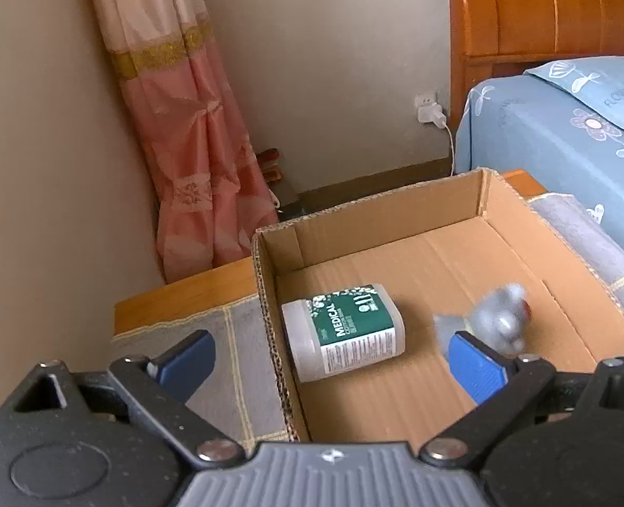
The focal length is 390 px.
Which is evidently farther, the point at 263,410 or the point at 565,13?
the point at 565,13

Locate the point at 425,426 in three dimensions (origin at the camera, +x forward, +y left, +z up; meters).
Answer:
(0.256, -0.081, -0.127)

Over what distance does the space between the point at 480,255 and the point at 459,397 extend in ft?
0.522

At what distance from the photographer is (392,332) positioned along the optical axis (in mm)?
270

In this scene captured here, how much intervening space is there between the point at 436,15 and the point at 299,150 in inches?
24.81

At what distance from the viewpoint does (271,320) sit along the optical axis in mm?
282

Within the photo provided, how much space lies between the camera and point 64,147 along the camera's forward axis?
461 mm

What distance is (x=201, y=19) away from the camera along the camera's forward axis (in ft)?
2.211

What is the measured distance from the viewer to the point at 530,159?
32.56 inches

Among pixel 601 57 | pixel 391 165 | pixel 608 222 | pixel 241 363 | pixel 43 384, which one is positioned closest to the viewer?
pixel 43 384

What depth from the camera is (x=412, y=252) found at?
1.271 feet

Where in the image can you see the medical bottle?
[345, 331]

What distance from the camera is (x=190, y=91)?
72.5cm

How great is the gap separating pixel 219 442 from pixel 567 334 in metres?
0.320

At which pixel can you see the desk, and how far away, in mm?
(179, 300), 402 mm

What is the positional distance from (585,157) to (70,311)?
945 millimetres

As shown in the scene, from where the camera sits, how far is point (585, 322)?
10.30 inches

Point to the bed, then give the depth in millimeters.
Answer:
(571, 142), 706 millimeters

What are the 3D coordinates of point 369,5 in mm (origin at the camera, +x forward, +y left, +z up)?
(960, -161, 720)
